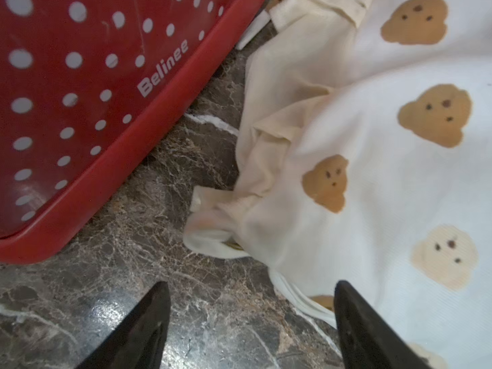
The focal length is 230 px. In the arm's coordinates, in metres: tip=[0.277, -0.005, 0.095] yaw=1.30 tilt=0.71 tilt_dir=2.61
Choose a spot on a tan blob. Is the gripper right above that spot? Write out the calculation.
Tan blob: at (434, 116)
Spot straight below the gripper: (227, 258)
Error right in the picture ≈ 0.103 m
Error up in the picture ≈ 0.080 m
Picture right, in the arm's axes = (cos(yaw), sin(yaw)) = (cos(1.30), sin(1.30)) = (0.267, 0.964)
Picture up, in the arm's axes = (-sin(yaw), cos(yaw)) = (-0.964, 0.267)
Move = error right × picture right + error up × picture up = 0.103 × (0.267, 0.964) + 0.080 × (-0.964, 0.267) = (-0.050, 0.121) m
New position = tip + move = (0.277, -0.005) + (-0.050, 0.121) = (0.227, 0.116) m
Length of the move = √((-0.050)² + 0.121²) = 0.131 m
Lined up (within 0.02 m)? 0.131 ≥ 0.02, so no
